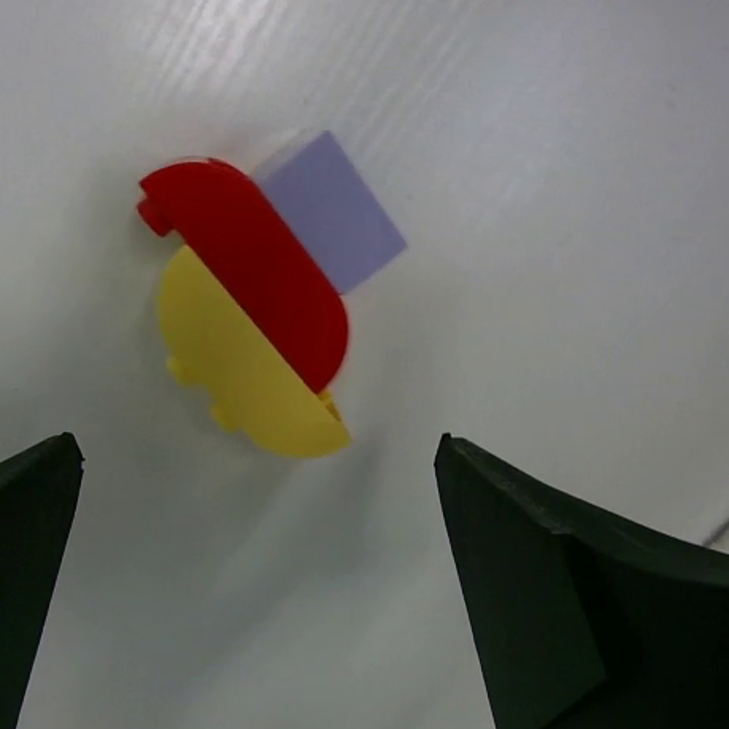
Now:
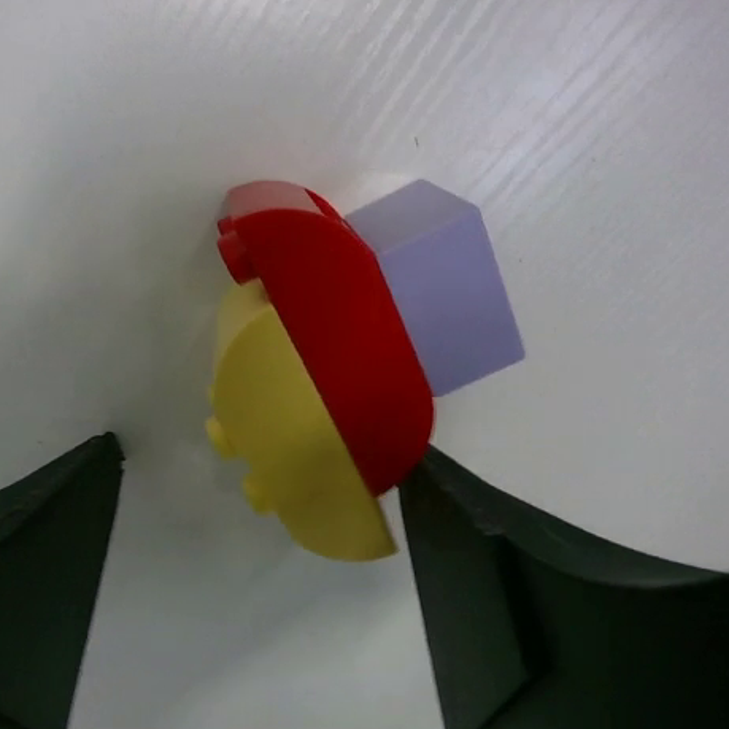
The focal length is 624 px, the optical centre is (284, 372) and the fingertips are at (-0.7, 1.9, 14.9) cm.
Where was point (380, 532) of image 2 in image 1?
[334, 427]
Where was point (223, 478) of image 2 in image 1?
[199, 419]
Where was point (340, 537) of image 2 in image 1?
[296, 437]
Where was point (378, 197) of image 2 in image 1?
[272, 151]
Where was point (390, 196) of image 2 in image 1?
[280, 147]
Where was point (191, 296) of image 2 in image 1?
[138, 265]
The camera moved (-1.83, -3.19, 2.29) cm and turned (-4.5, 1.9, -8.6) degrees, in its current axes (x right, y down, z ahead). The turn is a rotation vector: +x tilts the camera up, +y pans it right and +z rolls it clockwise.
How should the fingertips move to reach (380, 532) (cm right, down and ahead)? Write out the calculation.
Match in image 1: (334, 427)
Lens distortion: small
Without the rotation = (334, 427) rotated by (4.5, -1.9, 8.6) degrees = (308, 383)
Shift in y = 383 − 532 = -149 px
Pixels from centre = 383 − 372 = 11 px
Depth = (focal length × move down − pixels from centre × move ahead) ÷ shift = (624 × (-3.19) − 11 × 2.29) ÷ (-149) = (-1990.56 − 25.19) ÷ (-149) = -2015.75 ÷ (-149) = 13.5 cm
Right of the camera = (x − centre x) × depth ÷ focal length = (380 − 284) × 13.5 ÷ 624 = 2.1 cm
Down from the camera = (y − centre y) × depth ÷ focal length = (532 − 372) × 13.5 ÷ 624 = 3.5 cm
Offset = (right, down, depth) − fingertips = (2.1, 3.5, 13.5) − (-0.7, 1.9, 14.9) = (2.8, 1.6, -1.4) cm
Would the fingertips close on that exact spot? maybe
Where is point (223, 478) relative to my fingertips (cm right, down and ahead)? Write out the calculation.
Match in image 1: (199, 419)
Lens distortion: small
Without the rotation = (199, 419) rotated by (4.5, -1.9, 8.6) degrees = (176, 355)
Shift in y = 355 − 478 = -123 px
Pixels from centre = 355 − 372 = -17 px
Depth = (focal length × move down − pixels from centre × move ahead) ÷ shift = (624 × (-3.19) − (-17) × 2.29) ÷ (-123) = (-1990.56 − (-38.93)) ÷ (-123) = -1951.63 ÷ (-123) = 15.9 cm
Right of the camera = (x − centre x) × depth ÷ focal length = (223 − 284) × 15.9 ÷ 624 = -1.6 cm
Down from the camera = (y − centre y) × depth ÷ focal length = (478 − 372) × 15.9 ÷ 624 = 2.7 cm
Offset = (right, down, depth) − fingertips = (-1.6, 2.7, 15.9) − (-0.7, 1.9, 14.9) = (-0.9, 0.8, 1.0) cm
Would the fingertips close on that exact spot? maybe
